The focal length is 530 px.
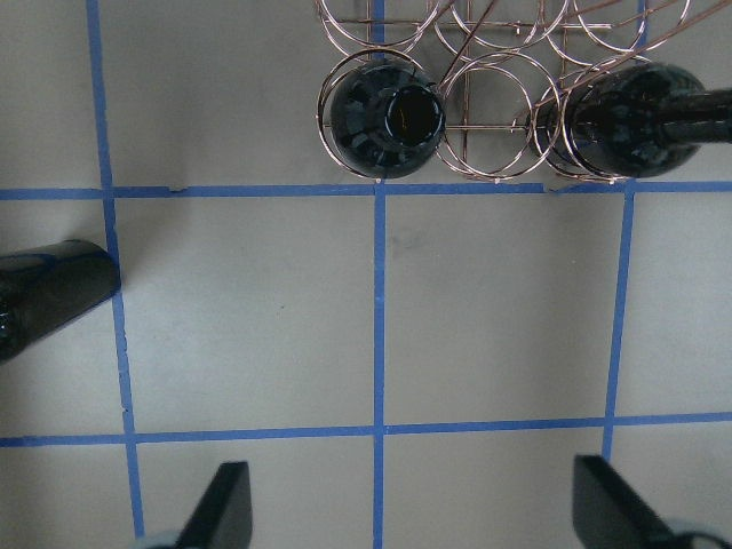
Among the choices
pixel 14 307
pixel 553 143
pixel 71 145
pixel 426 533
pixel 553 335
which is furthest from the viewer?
pixel 426 533

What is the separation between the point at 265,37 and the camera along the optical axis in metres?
0.45

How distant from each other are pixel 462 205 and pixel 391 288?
0.10 m

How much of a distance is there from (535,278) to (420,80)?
0.26m

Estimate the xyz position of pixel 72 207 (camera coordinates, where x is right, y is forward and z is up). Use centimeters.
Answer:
(-26.9, 47.2, 5.7)

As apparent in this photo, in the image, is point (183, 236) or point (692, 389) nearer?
point (183, 236)

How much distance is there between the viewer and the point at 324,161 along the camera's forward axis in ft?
1.57

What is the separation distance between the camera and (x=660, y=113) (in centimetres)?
30.8

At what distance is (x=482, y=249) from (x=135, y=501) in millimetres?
426

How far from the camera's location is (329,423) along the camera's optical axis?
0.53m

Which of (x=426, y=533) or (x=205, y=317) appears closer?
(x=205, y=317)

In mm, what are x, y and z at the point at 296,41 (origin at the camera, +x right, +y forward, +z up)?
(-66, 457, 198)

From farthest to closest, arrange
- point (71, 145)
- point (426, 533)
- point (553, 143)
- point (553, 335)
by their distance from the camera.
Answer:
point (426, 533), point (553, 335), point (71, 145), point (553, 143)

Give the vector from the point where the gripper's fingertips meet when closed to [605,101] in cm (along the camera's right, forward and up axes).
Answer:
(13.8, 17.7, 16.9)

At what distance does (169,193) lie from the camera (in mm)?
475

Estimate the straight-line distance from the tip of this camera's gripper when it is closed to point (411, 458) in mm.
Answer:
401

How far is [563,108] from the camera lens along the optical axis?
371mm

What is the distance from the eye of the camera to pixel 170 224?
1.575 feet

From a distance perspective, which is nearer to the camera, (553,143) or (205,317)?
(553,143)

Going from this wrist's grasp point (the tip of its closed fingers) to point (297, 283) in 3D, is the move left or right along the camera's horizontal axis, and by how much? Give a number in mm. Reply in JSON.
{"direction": "left", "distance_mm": 81}

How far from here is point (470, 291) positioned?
50.8cm

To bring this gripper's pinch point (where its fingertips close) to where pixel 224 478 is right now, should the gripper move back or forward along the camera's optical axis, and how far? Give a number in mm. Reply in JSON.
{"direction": "back", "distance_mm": 27}

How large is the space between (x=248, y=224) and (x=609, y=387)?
391 millimetres

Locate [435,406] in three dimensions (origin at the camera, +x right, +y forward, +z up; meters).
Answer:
(0.062, 0.529, -0.136)

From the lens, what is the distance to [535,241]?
19.79 inches

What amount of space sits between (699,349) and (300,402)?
0.41 metres

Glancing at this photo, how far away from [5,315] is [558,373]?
46.8 cm
